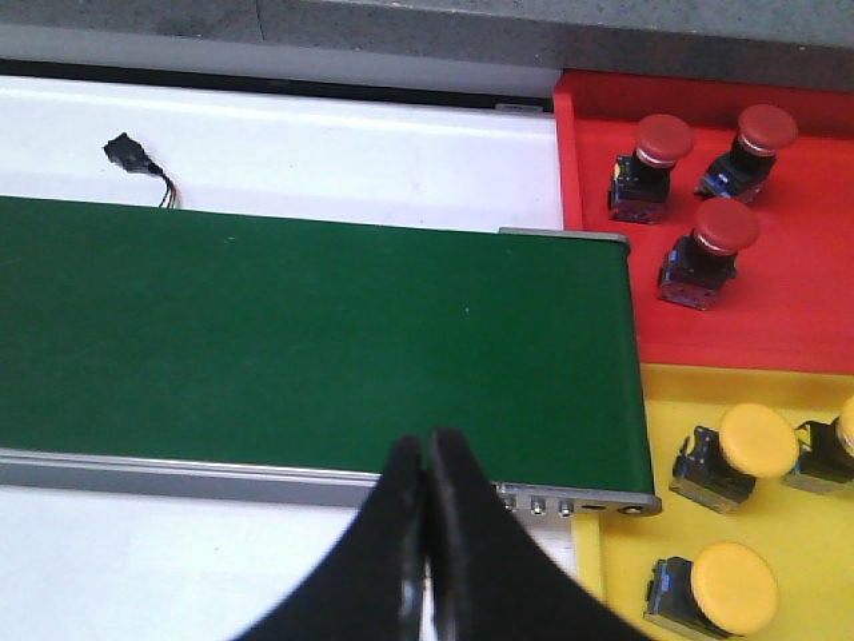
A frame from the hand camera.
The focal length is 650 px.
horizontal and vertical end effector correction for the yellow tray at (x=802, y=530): 21.1 cm right / 17.7 cm down
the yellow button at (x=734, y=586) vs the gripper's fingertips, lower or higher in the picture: Lower
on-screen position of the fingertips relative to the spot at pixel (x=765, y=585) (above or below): Above
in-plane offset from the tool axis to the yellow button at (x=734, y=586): 13.2 cm right / 14.2 cm down
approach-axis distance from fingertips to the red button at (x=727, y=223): 27.9 cm
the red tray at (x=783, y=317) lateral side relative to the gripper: Right
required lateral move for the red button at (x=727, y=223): Right
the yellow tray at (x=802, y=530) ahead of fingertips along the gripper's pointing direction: 20.1 cm
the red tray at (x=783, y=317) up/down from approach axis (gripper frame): 9.2 cm down
